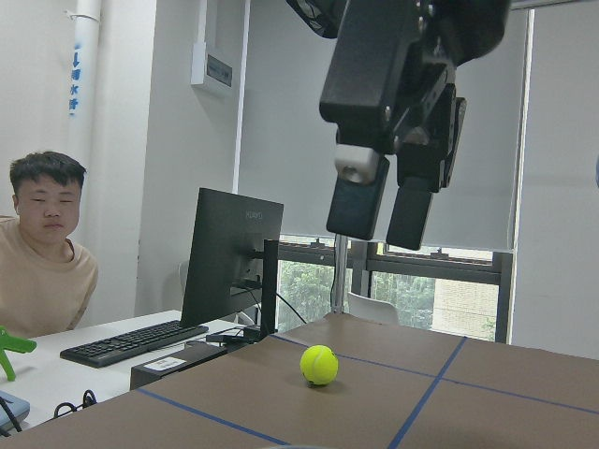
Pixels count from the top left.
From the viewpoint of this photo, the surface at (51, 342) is 1.19 m away.
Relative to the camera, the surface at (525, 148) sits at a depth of 2.21 m.
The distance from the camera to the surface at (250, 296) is 1.24 m.
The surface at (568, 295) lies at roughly 2.11 m from the camera.
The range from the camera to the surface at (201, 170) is 2.58 m.
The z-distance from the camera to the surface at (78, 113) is 2.21 m.
